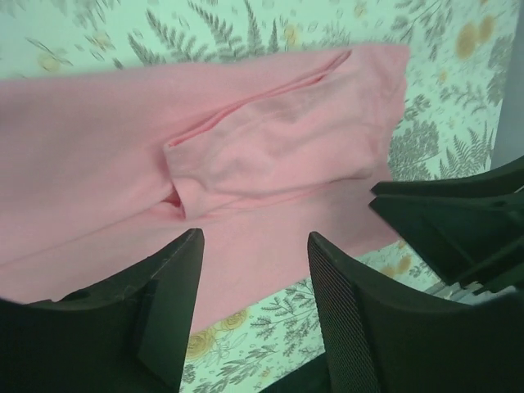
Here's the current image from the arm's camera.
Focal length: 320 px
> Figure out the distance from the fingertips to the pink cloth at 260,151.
The pink cloth at 260,151 is 11.5 cm away.
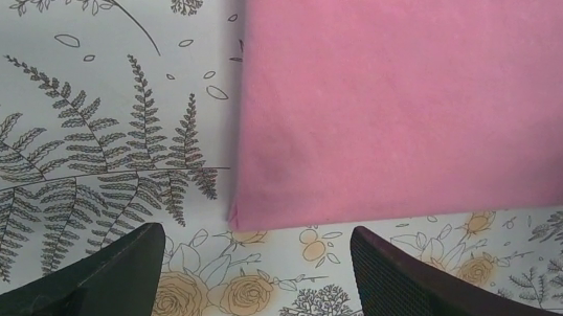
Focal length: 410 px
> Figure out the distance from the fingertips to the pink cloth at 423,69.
The pink cloth at 423,69 is 10.5 cm away.
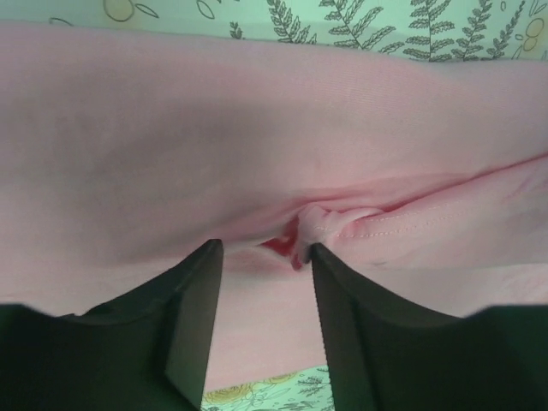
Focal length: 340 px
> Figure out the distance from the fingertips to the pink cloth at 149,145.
The pink cloth at 149,145 is 6.5 cm away.
